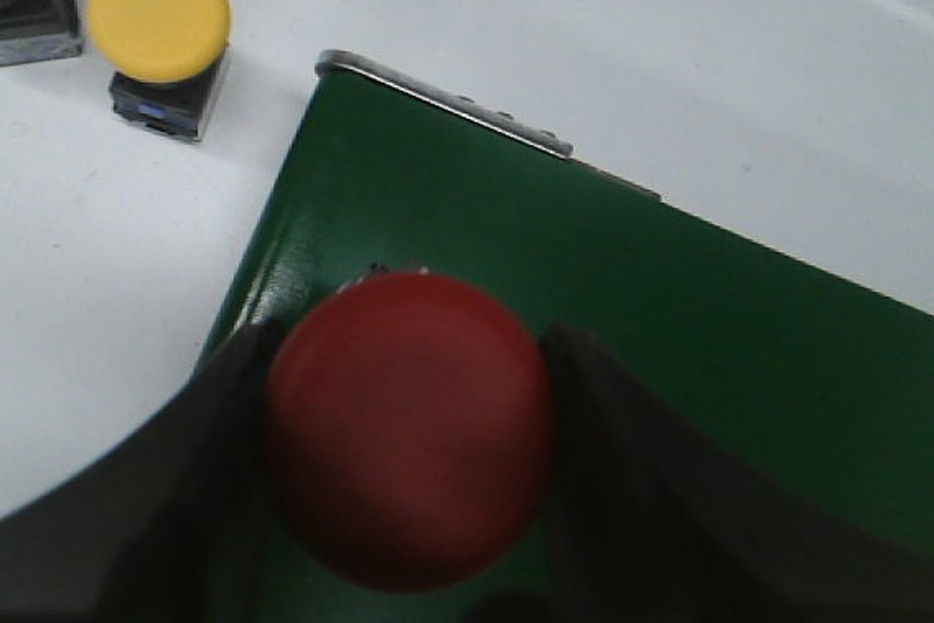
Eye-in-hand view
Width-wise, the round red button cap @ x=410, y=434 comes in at thirty-eight millimetres.
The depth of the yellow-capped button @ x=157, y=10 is two hundred twenty-four millimetres.
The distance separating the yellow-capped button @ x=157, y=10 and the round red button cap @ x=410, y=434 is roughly one hundred sixty-one millimetres.
